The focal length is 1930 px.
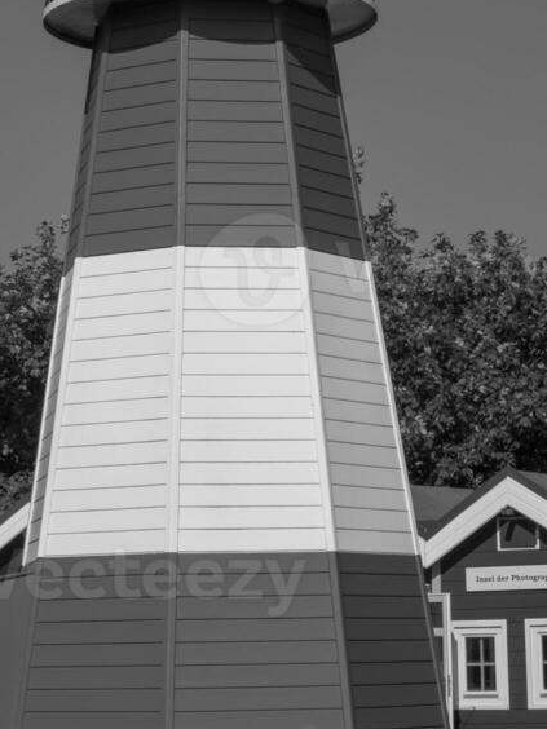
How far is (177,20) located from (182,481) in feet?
13.3

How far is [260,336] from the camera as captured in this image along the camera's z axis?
15.9 m

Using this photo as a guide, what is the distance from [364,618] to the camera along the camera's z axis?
15.6 meters

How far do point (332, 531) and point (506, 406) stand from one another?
24.4 meters

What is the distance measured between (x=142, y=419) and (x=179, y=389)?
0.39 m

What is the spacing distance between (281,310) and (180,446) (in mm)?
1444

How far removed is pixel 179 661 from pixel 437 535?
11192 mm

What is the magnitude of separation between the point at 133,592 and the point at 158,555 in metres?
0.36

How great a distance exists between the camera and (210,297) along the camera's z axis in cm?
1594

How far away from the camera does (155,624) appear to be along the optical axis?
1532 centimetres

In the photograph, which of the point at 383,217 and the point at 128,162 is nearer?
the point at 128,162

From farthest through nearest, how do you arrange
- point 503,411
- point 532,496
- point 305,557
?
1. point 503,411
2. point 532,496
3. point 305,557

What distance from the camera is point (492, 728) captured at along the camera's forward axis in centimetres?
2538

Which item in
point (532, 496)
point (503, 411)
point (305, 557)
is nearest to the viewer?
point (305, 557)

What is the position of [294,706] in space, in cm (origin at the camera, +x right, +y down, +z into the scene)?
(16, 267, 1516)

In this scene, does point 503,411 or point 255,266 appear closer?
point 255,266

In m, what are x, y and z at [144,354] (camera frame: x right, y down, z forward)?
(-1.07, -0.08, 15.93)

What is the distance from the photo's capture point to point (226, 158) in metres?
16.3

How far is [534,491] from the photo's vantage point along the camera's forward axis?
83.0 feet

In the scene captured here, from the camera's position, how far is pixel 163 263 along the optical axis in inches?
632

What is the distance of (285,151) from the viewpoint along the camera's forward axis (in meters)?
16.3

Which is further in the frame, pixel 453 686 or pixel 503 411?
pixel 503 411

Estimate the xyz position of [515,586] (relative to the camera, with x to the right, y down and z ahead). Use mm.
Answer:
(3158, 2896, 25473)
